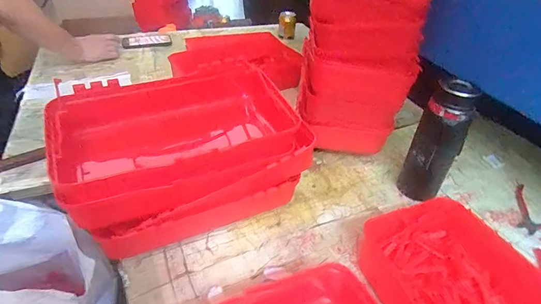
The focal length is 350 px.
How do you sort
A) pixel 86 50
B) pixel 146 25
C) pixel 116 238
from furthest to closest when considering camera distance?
pixel 146 25 → pixel 86 50 → pixel 116 238

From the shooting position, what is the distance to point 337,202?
68.1 cm

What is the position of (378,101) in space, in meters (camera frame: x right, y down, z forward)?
(0.213, -0.100, 0.685)

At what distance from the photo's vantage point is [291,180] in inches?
23.79

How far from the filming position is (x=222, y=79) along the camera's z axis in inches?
25.33

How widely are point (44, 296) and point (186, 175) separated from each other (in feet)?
0.99

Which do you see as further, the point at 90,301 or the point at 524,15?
the point at 524,15

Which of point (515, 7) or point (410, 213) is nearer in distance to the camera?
point (410, 213)

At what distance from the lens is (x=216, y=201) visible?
537 mm

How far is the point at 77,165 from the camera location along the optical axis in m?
0.59

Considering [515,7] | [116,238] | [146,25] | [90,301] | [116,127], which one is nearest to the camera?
[116,238]

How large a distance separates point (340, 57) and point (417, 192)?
308 mm

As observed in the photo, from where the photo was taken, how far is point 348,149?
2.445 ft

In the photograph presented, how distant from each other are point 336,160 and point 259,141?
1.082ft

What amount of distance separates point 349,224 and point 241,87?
330 mm

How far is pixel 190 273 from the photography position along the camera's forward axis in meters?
0.54

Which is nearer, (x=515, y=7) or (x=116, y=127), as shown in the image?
(x=116, y=127)

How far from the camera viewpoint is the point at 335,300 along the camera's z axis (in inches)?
17.81

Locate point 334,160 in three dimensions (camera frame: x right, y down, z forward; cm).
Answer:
(14.6, 1.9, 78.6)

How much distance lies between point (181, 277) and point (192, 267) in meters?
0.02

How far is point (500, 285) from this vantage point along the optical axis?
1.709ft

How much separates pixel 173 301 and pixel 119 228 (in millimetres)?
131

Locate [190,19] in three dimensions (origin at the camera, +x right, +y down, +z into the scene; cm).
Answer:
(-40.3, -66.3, 173.9)
